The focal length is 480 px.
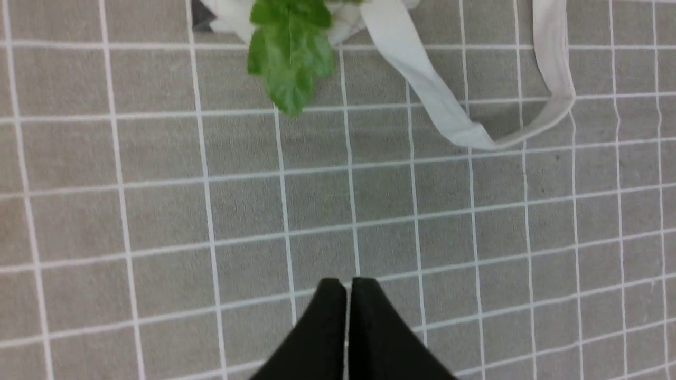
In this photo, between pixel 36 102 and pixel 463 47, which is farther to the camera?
pixel 463 47

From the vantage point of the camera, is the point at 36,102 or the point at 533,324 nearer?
the point at 36,102

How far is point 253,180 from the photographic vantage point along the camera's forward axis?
30.7 cm

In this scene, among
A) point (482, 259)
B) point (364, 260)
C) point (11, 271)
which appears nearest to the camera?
point (11, 271)

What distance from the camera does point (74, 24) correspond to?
0.897 ft

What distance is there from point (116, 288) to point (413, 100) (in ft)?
0.76

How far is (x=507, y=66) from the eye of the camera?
36.8 cm

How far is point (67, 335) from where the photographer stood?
10.81 inches

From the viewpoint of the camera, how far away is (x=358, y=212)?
33.1cm

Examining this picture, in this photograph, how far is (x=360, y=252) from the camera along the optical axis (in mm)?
332

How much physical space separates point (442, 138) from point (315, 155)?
0.10m

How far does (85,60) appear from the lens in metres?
0.28

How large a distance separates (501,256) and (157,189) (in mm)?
254

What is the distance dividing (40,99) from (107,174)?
0.05 metres

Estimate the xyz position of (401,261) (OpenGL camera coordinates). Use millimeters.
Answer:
(44, -47, -342)

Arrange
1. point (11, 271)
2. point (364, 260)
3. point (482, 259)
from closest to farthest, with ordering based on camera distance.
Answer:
point (11, 271)
point (364, 260)
point (482, 259)

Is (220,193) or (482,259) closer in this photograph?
(220,193)

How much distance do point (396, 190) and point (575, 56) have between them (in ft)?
0.64

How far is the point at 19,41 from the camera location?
0.27m

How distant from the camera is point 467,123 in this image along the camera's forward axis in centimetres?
32.0

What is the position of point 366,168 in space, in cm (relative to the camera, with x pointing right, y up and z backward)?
(1.9, 1.9, -33.2)

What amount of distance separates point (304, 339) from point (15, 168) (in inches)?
9.94

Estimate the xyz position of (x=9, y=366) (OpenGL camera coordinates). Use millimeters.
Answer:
(-184, -95, -265)
